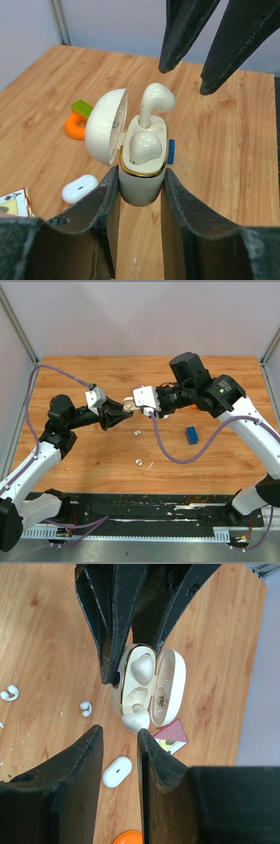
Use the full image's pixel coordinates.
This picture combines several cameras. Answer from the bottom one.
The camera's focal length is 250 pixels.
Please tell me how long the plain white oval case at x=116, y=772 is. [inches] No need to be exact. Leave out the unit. 3
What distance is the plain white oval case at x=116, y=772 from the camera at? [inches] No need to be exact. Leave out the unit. 19
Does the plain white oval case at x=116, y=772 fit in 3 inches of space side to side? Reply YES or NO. YES
